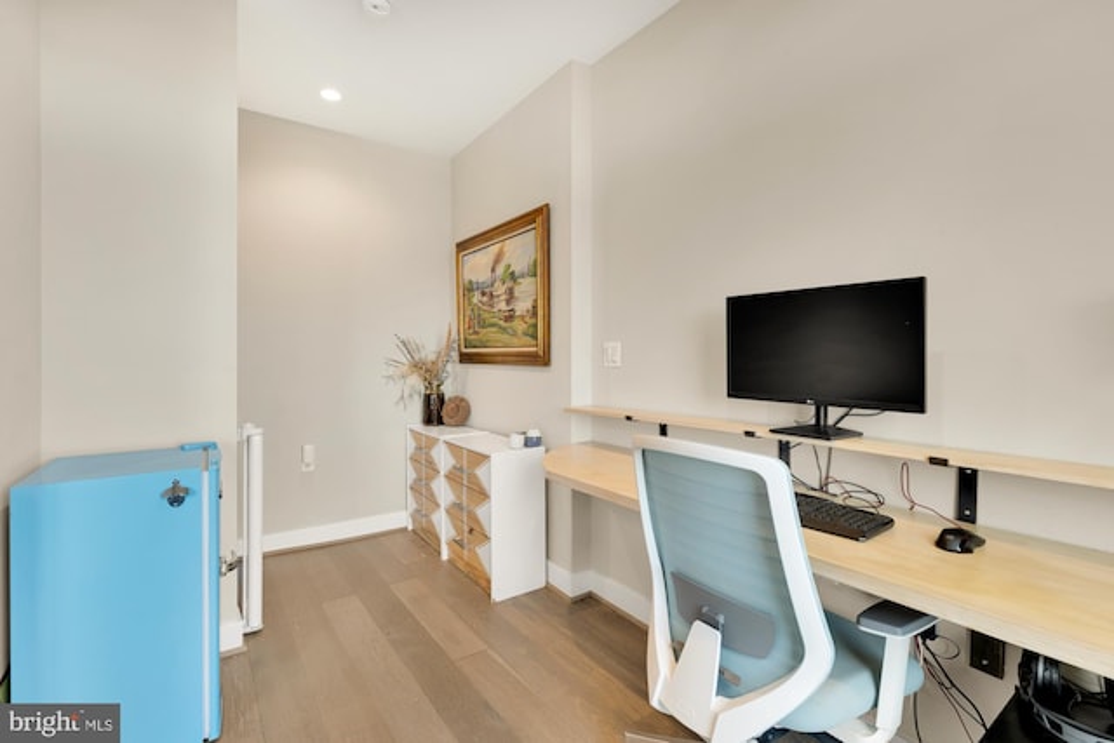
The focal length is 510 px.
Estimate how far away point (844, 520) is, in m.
1.380
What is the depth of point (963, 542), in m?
1.222
